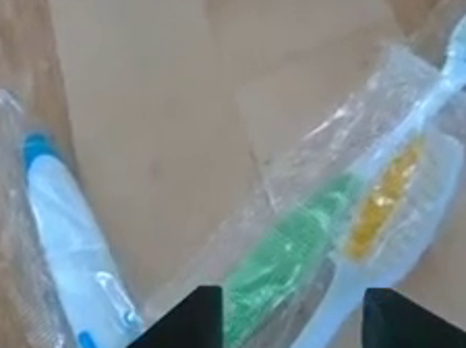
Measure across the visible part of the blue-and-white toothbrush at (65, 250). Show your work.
Physical size ≈ 1.4 cm
Opposite edges: (45, 259), (102, 234)
Apparent size = √((102 − 45)² + (259 − 234)²) = 62 px
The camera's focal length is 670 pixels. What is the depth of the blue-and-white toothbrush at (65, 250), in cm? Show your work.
Depth = focal length × physical size / apparent size = 670 × 1.4 / 62 = 15.1 cm
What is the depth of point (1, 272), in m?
0.167
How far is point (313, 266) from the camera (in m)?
0.143
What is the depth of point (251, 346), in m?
0.141
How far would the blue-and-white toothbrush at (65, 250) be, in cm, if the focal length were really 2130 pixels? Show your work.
Depth = focal length × physical size / apparent size = 2130 × 1.4 / 62 = 48.1 cm
